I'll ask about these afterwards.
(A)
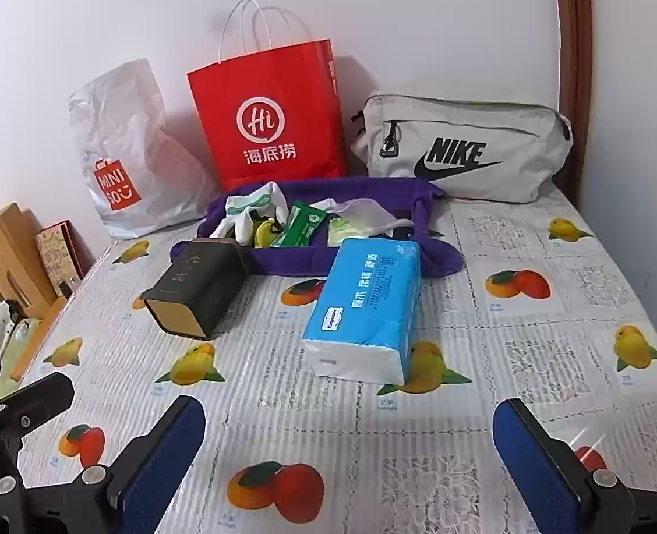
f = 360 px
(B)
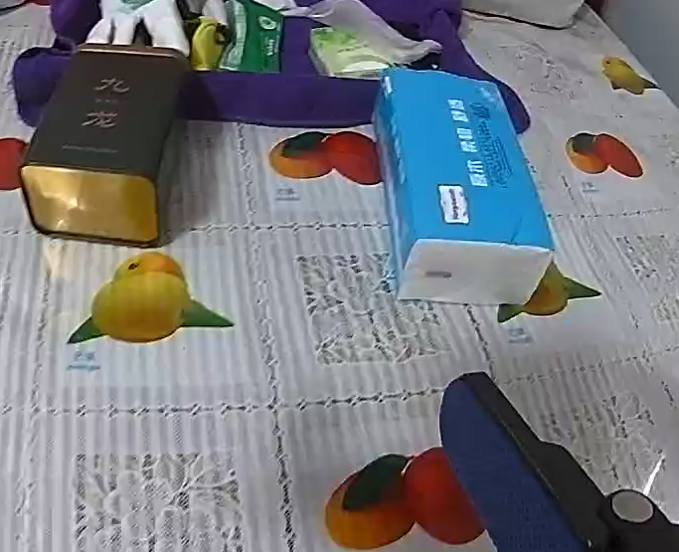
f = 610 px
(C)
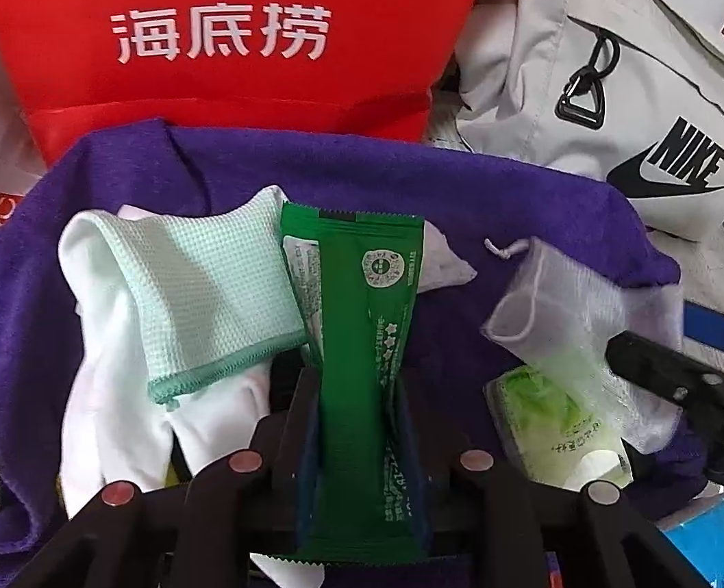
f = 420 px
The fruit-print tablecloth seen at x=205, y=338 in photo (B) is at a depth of 32.0 cm.
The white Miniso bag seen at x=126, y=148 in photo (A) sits 51.7 cm from the camera.
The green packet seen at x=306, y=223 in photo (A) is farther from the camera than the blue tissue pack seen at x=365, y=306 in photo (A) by 21.8 cm.
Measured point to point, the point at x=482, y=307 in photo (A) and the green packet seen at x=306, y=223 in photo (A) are 28.6 cm apart.
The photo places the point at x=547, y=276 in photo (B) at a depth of 39.7 cm.
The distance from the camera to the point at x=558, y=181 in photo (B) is 45.5 cm.
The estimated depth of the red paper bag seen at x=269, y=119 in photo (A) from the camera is 56.2 cm.
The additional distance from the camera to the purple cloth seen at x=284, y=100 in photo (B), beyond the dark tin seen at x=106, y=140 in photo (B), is 10.9 cm.
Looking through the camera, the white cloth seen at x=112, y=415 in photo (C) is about 10.3 cm away.
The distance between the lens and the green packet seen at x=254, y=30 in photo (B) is 46.8 cm.
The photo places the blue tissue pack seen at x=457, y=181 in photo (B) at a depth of 34.6 cm.
